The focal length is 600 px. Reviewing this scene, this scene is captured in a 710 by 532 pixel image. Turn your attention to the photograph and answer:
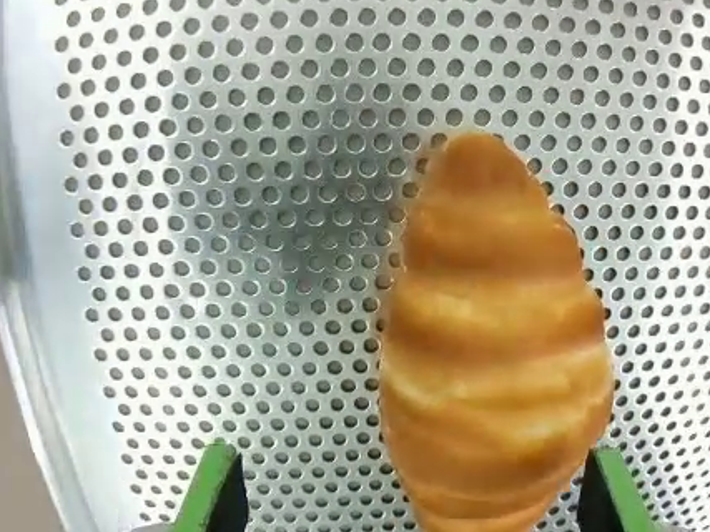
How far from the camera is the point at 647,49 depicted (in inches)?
6.20

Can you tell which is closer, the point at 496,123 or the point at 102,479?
the point at 496,123

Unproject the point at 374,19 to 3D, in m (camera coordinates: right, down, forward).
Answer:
(0.004, -0.068, 0.156)

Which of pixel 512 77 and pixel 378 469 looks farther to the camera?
pixel 378 469

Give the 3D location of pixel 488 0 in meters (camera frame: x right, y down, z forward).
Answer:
(0.036, -0.074, 0.154)

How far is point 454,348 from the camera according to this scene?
5.67 inches

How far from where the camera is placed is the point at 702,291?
18.4 cm

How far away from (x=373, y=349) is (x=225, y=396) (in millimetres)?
51

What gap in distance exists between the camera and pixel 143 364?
0.187 metres

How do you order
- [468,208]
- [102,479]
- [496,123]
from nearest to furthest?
[468,208] < [496,123] < [102,479]

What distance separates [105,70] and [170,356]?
0.090 metres

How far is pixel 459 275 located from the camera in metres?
0.144

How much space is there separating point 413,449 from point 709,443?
0.454 ft

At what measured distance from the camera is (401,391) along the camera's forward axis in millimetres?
153

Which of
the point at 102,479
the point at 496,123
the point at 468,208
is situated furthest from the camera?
the point at 102,479

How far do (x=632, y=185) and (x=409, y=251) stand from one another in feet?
0.252

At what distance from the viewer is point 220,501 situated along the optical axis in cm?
11.4

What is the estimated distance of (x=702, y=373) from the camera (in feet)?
0.640

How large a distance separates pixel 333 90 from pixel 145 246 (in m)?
0.073

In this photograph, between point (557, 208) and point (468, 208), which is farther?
point (557, 208)

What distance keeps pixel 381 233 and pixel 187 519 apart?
0.330 feet

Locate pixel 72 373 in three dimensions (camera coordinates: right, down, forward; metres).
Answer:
(-0.096, 0.035, 0.187)

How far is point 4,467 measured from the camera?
20.1 centimetres
